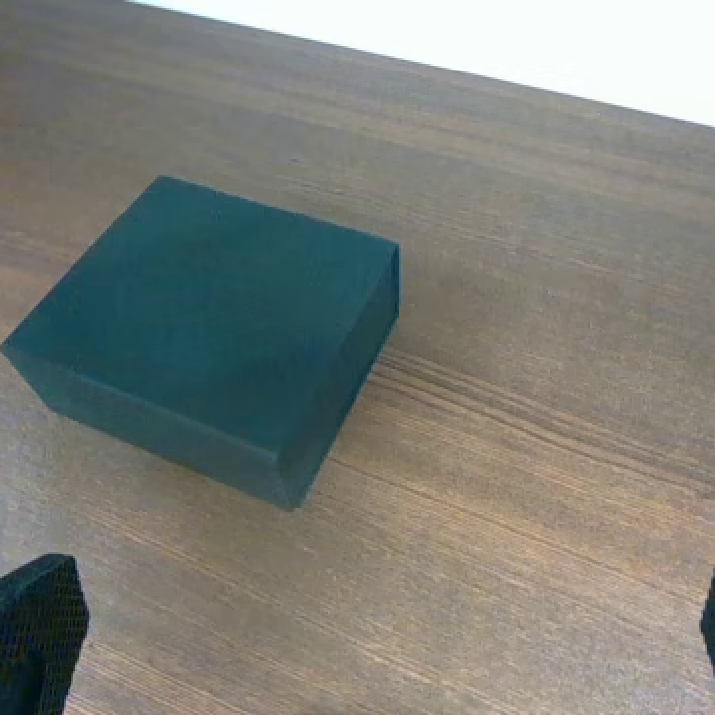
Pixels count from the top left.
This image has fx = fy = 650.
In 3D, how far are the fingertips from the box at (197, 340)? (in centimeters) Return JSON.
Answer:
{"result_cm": 34.1}
